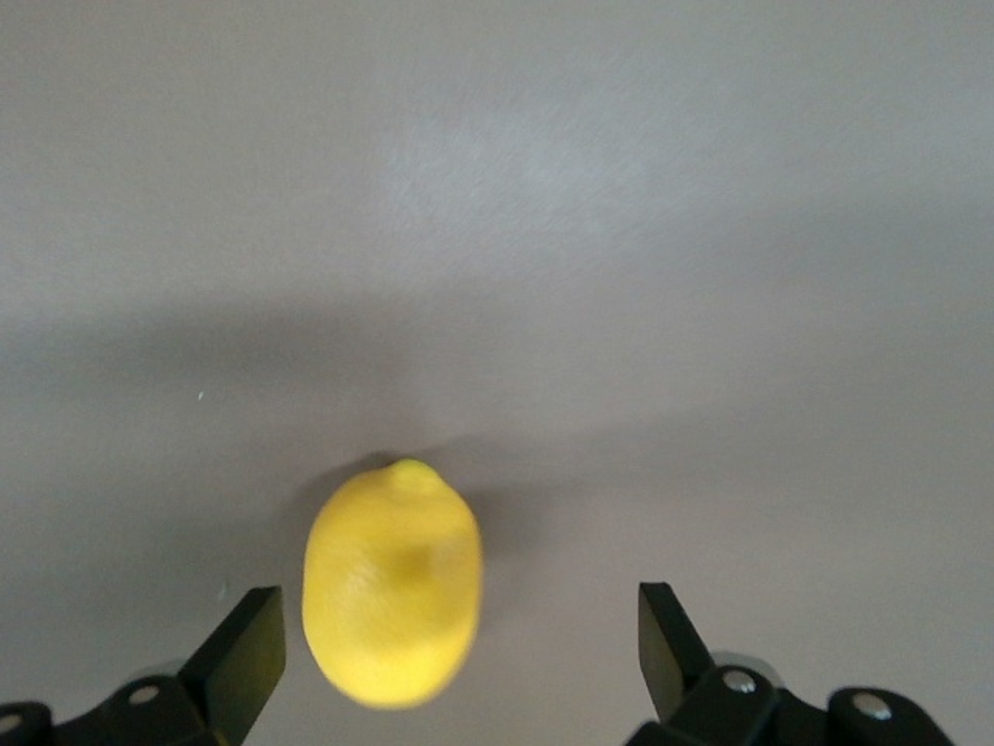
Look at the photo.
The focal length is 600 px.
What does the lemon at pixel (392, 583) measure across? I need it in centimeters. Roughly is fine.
Roughly 6 cm.
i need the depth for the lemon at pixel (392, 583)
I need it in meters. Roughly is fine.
Roughly 0.20 m.
